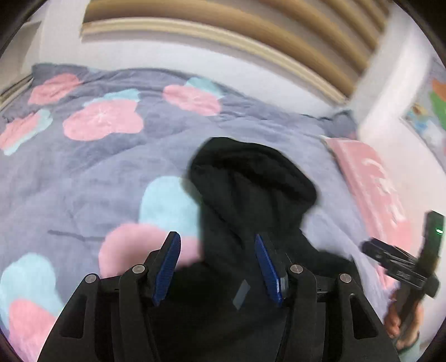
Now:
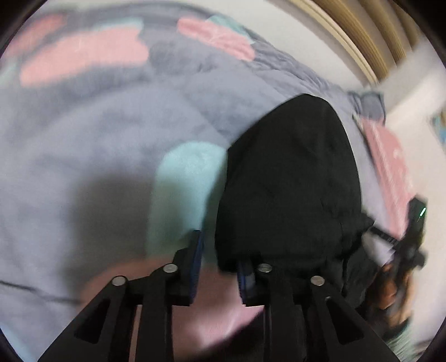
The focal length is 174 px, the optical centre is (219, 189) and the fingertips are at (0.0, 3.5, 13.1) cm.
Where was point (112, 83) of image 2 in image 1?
[124, 146]
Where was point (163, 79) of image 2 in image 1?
[151, 141]
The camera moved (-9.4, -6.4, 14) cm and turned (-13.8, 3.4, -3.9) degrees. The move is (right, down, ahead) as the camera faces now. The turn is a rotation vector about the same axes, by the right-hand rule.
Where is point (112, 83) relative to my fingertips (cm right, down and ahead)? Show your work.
Same point in image 1: (124, 146)
Lens distortion: too large to triangulate
Depth ~ 14.0 cm
Right of the camera ~ -12.2 cm
Down from the camera ~ -12.0 cm
From the fingertips = (right, down, depth) - fingertips = (-12.2, -12.0, 14.0) - (0.0, 3.5, 13.1) = (-12.2, -15.5, 0.9) cm
Between the fingers? no
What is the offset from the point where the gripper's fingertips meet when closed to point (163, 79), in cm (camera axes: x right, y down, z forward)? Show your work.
Same point in image 1: (151, 141)
Lens distortion: large, but it has little effect on this depth
Corrected for the turn = (151, 141) rotated by (13.8, -3.4, 3.9) degrees = (136, 84)
Disparity in x = 136 - 163 = -27 px
Pixels from centre = 136 - 219 = -83 px
Depth = (focal length * move right - pixels from centre * move ahead) / disparity = (174 * (-9.4) - (-83) * 14) / (-27) = (-1635.6 - (-1162)) / (-27) = -473.6 / (-27) = 17.5 cm
Right of the camera ~ -7.0 cm
Down from the camera ~ -13.8 cm
From the fingertips = (right, down, depth) - fingertips = (-7.0, -13.8, 17.5) - (0.0, 3.5, 13.1) = (-7.0, -17.3, 4.4) cm
Between the fingers? no
